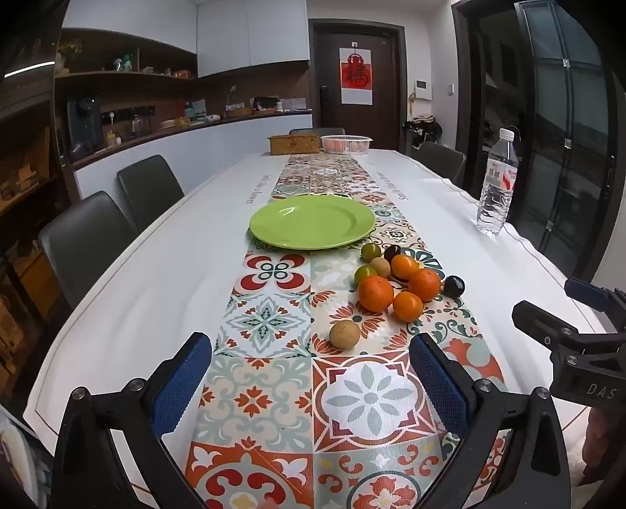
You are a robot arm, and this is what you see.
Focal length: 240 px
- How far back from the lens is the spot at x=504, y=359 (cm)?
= 18
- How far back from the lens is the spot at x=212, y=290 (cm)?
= 29
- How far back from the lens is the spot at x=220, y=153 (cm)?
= 192
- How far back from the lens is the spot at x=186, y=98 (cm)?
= 176
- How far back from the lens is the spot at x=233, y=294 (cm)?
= 29
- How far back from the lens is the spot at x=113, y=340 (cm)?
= 22
